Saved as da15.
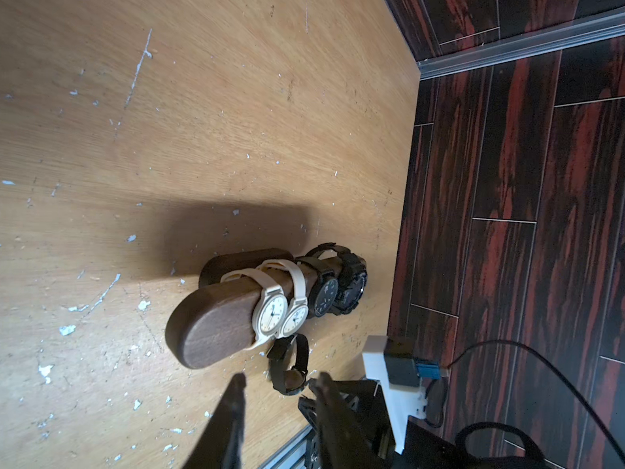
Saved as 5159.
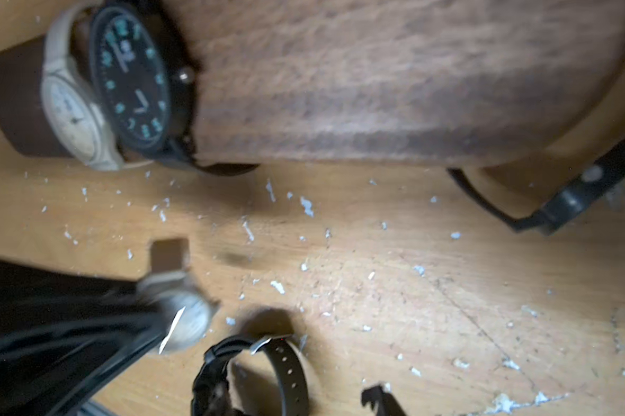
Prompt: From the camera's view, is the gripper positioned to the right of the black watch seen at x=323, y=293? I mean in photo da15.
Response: no

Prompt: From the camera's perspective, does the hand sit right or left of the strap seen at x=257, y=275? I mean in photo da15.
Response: right

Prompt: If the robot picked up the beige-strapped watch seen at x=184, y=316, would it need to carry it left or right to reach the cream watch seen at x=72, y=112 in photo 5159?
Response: left

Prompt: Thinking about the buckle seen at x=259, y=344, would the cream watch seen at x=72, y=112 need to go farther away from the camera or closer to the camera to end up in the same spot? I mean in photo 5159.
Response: farther

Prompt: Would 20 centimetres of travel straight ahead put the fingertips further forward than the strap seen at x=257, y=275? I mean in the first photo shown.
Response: yes

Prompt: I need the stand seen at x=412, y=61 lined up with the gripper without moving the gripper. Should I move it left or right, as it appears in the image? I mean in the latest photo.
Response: left

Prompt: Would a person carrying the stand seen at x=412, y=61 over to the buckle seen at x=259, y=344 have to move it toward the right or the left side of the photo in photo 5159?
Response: left

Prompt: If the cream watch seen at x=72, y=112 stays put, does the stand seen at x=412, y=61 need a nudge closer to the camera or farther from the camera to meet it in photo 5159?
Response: farther

